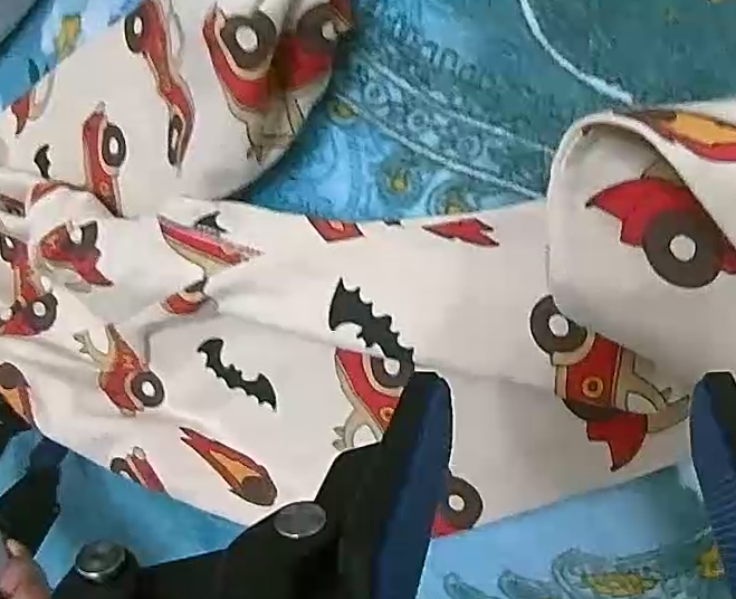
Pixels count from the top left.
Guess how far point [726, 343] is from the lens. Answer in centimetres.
Its depth is about 17.9 centimetres.
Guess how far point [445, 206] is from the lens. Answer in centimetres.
Its depth is about 25.7 centimetres.
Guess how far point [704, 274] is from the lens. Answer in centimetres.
Its depth is about 17.7 centimetres.
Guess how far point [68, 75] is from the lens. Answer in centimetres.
Its depth is about 34.2 centimetres.
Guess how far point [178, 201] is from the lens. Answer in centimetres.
Its depth is about 29.3 centimetres.
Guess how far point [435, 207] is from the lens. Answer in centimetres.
Its depth is about 25.9 centimetres.
